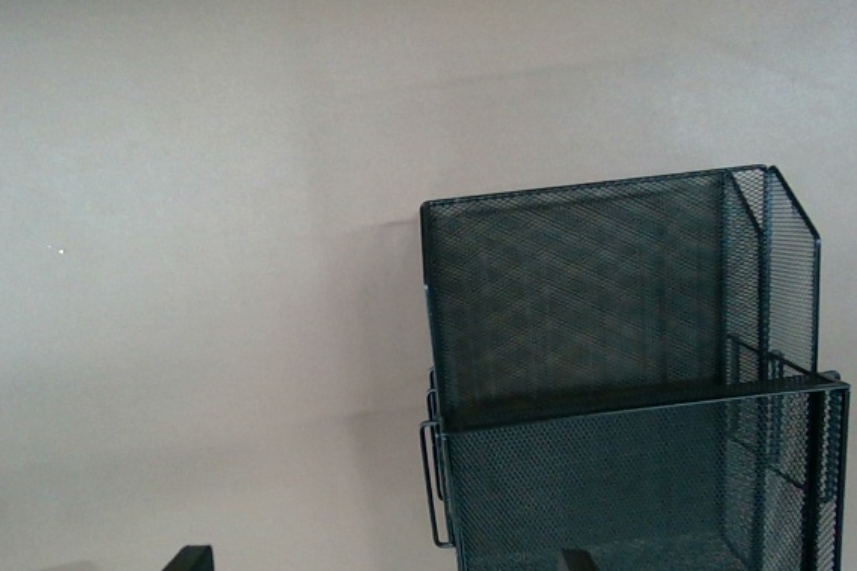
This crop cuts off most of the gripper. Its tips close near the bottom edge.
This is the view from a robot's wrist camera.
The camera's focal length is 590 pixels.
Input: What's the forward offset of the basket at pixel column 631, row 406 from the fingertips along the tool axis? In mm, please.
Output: 187 mm.
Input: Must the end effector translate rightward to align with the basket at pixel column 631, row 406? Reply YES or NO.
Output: YES.
